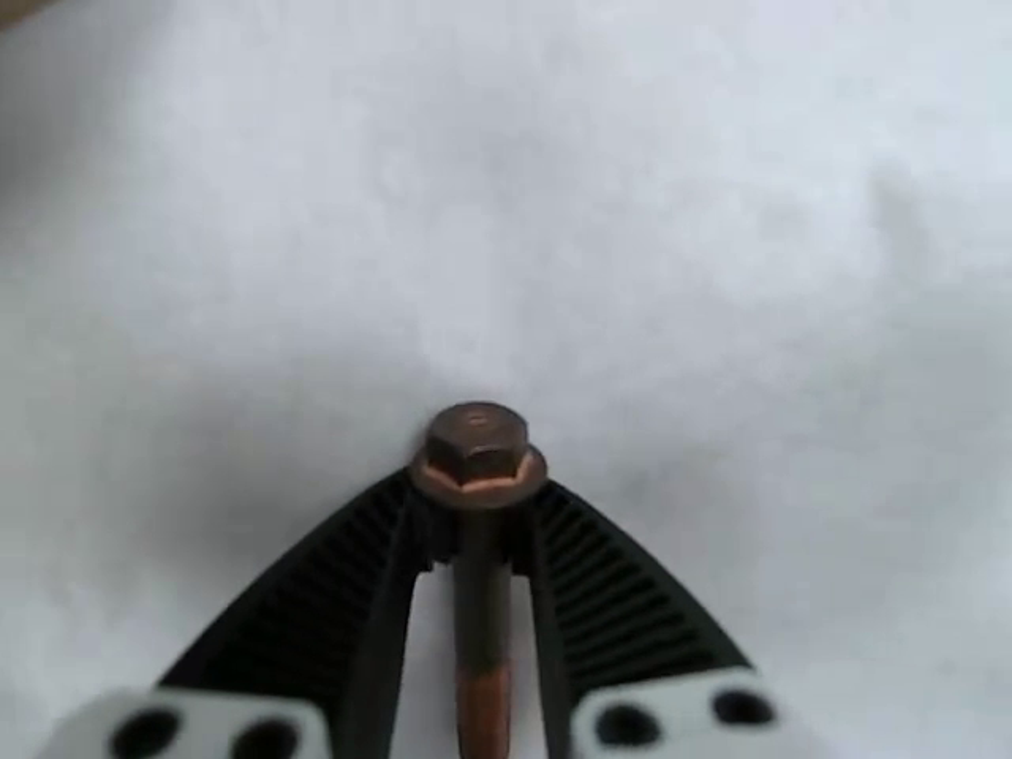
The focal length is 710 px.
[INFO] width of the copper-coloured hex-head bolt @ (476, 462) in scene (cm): 2.1
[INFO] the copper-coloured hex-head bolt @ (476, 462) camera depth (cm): 11.6
